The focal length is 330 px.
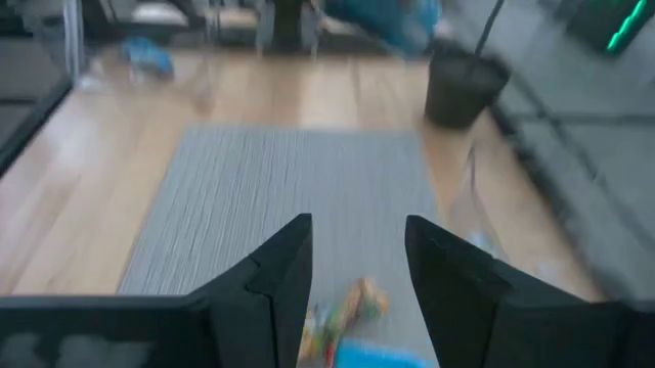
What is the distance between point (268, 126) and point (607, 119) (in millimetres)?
2582

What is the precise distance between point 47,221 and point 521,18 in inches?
156.68

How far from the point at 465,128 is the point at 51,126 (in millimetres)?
627

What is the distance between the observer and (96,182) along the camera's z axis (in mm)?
417

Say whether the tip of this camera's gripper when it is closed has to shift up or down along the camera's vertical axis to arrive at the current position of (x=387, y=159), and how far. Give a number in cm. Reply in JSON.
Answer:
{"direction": "up", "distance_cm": 5.1}

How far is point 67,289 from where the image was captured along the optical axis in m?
0.326

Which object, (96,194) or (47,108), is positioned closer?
(96,194)

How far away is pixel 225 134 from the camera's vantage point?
0.495 m

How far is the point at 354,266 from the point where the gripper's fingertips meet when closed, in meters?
0.269

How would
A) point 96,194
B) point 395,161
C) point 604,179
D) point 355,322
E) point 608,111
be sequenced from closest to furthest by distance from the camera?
point 355,322 → point 96,194 → point 395,161 → point 604,179 → point 608,111

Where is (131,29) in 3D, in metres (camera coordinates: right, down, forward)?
(-0.389, -0.304, 0.654)

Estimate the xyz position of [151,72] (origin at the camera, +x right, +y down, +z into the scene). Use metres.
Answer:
(-0.309, -0.194, 0.582)

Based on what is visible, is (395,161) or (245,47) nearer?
(395,161)

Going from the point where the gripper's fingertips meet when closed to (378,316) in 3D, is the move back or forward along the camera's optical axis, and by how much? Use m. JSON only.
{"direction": "forward", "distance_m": 0.221}

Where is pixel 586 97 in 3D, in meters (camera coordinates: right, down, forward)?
(1.855, -0.603, 2.346)

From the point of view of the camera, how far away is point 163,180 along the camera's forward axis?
16.82 inches

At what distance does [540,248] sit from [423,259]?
0.392 metres

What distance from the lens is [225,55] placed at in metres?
0.648

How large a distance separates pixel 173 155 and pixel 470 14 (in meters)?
3.436

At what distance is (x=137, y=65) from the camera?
585 millimetres

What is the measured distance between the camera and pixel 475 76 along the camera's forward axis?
1.643 feet

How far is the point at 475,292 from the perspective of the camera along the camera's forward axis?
6.8 cm

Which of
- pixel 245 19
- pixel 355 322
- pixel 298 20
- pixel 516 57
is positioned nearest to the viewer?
pixel 355 322

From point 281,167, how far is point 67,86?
1.306ft

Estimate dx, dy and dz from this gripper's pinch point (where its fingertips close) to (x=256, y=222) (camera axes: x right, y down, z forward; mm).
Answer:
(-94, 29, 285)

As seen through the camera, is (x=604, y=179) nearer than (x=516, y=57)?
Yes

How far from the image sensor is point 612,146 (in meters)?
1.991
